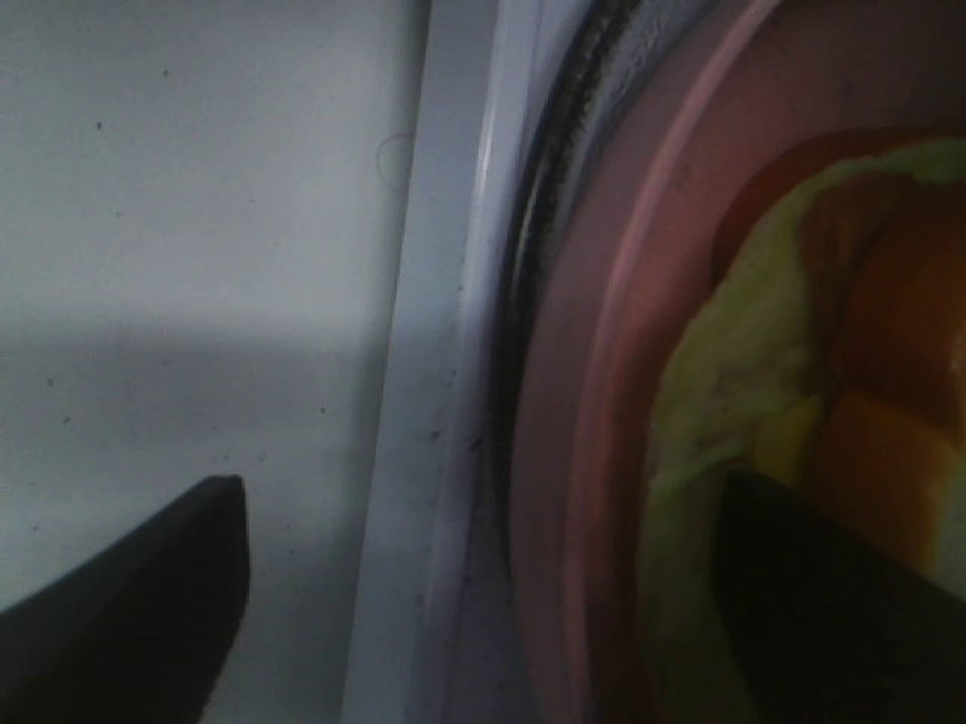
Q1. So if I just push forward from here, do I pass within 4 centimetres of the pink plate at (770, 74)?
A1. no

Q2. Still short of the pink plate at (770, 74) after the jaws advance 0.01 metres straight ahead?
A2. yes

